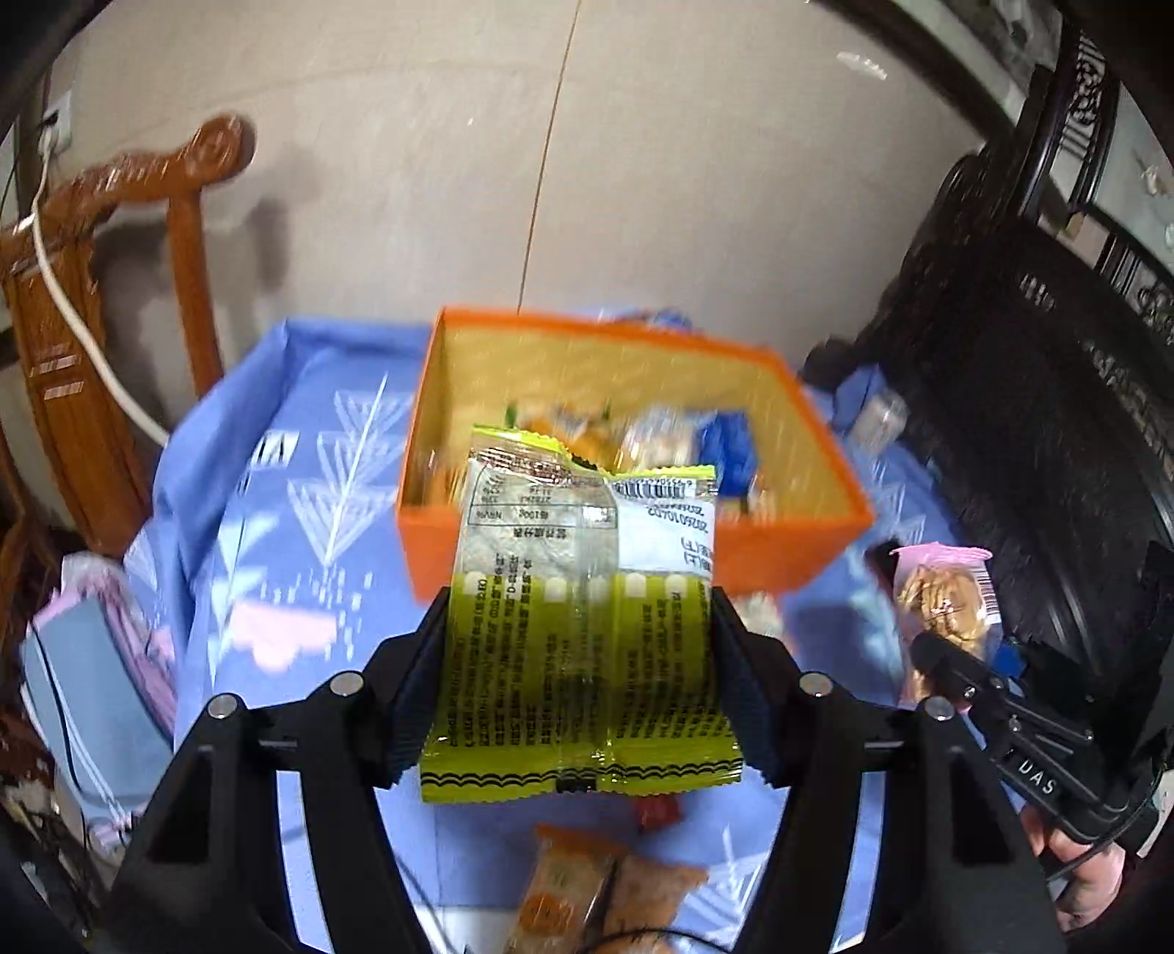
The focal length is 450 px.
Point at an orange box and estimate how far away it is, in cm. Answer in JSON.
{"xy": [486, 359], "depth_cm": 39.8}
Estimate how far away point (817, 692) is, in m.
0.07
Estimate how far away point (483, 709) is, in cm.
9.3
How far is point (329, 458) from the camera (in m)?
0.37
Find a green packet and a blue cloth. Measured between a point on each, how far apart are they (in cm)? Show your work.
Green packet: at (580, 680), depth: about 9.8 cm
Blue cloth: at (271, 534), depth: about 30.9 cm
Difference across the image: about 25.6 cm
Depth difference = 30.9 - 9.8 = 21.1 cm
Distance = sqrt(difference across the image^2 + depth difference^2) = sqrt(25.6^2 + 21.1^2) = 33.2 cm
